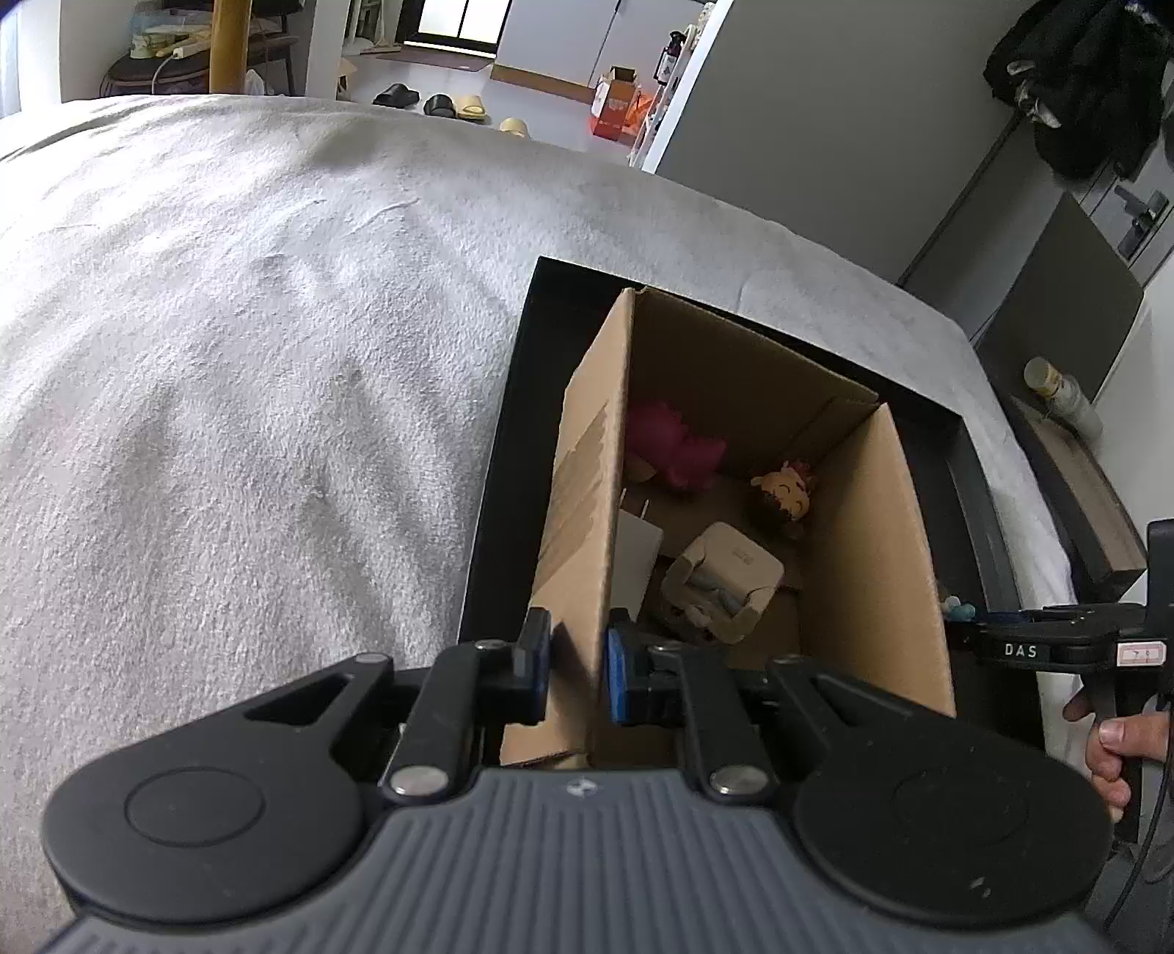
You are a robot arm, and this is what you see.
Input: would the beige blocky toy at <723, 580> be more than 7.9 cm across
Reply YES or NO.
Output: NO
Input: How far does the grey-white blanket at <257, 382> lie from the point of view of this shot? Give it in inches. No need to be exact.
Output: approx. 11 in
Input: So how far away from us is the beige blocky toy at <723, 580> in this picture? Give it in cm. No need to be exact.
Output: approx. 22 cm
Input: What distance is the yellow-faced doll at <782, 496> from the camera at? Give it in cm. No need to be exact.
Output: approx. 28 cm
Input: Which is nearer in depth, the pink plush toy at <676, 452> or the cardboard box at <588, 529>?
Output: the cardboard box
